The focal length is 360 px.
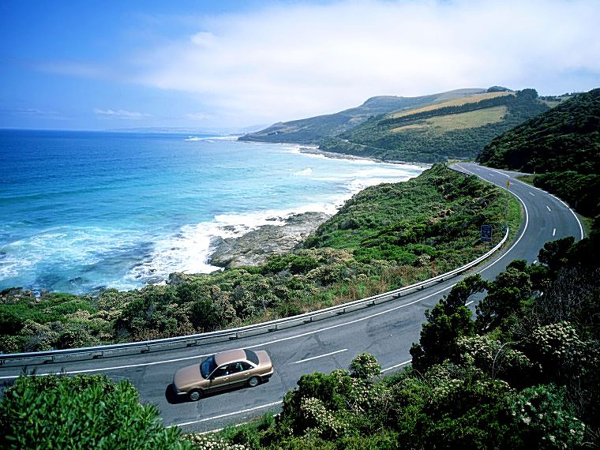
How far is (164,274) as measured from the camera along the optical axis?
30516 mm

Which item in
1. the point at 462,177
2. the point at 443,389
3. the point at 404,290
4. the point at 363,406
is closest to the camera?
the point at 443,389

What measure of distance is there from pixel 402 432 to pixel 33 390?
627cm

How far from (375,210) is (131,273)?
27292 mm

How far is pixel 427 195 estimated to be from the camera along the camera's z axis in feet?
157

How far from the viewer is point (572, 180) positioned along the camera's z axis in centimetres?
3806

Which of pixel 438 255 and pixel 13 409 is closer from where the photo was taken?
pixel 13 409

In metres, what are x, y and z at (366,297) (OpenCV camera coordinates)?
(3.29, 3.61, 17.66)

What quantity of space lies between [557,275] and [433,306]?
5.31m

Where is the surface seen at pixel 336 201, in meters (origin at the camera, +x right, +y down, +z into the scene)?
(6.07, -3.91, 59.69)

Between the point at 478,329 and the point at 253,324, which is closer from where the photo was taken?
the point at 478,329

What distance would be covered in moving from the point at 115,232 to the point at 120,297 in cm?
2139

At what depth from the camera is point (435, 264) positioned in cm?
2239

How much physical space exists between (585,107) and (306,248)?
64327 mm

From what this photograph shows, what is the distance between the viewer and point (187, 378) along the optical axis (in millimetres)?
10969

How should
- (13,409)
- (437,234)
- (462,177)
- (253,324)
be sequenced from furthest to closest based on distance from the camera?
(462,177) > (437,234) > (253,324) > (13,409)

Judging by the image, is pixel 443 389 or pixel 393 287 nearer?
pixel 443 389

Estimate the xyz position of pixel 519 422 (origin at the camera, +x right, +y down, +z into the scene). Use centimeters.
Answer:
(343, 308, 555)

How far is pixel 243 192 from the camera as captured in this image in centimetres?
6719

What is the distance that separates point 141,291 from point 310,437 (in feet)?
65.5

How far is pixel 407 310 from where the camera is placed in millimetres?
16797

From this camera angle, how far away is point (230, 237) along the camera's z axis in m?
41.1

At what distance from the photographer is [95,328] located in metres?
16.7
